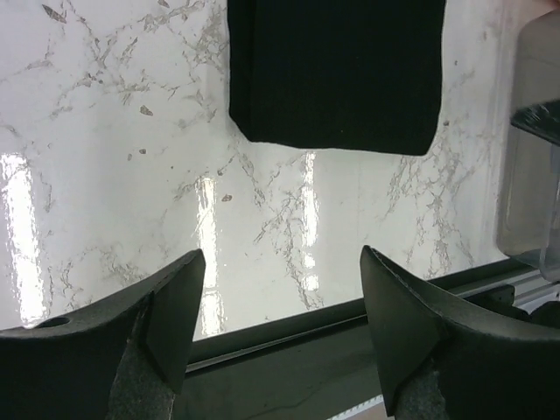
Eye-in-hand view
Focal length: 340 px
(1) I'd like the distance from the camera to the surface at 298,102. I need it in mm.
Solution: 329
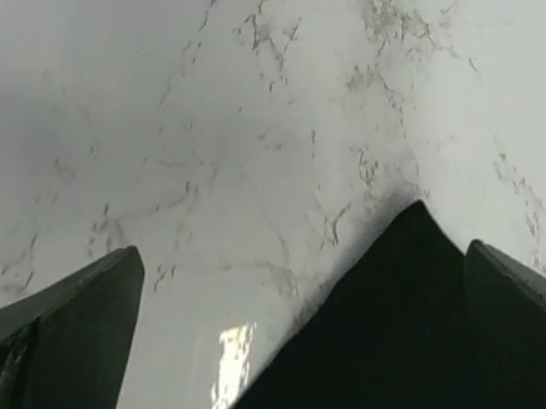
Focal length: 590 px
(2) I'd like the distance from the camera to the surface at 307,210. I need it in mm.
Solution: 189
